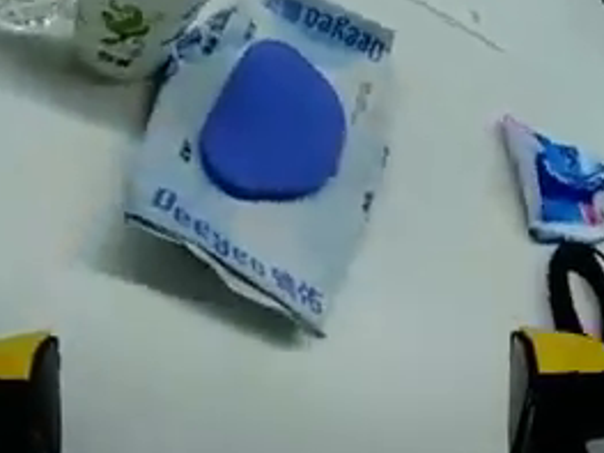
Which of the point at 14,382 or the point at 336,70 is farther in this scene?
the point at 336,70

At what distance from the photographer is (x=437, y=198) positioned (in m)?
0.309

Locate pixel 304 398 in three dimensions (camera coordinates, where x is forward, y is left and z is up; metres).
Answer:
(0.209, -0.001, -0.078)

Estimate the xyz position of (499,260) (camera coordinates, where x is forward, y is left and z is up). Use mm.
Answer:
(316, -135, -28)

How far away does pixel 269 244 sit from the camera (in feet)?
0.754

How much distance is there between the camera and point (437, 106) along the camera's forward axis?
35.6 centimetres

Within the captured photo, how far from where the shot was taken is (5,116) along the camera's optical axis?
0.187 meters

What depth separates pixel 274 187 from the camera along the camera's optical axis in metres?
0.234

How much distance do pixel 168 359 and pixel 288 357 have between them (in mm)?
54

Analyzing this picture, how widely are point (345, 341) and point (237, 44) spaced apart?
0.175 m

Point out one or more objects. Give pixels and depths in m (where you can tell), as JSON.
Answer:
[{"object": "small blue pouch", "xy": [559, 182], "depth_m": 0.361}, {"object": "flat packet", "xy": [267, 143], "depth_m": 0.241}, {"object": "coiled black cable", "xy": [582, 295]}]

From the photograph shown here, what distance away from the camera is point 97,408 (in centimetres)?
16.4

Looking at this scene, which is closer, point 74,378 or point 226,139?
point 74,378

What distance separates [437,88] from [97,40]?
0.878ft

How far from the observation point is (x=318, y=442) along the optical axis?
0.203m

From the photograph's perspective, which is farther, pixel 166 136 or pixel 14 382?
pixel 166 136

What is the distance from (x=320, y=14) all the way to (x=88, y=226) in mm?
202

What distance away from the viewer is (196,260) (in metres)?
0.210
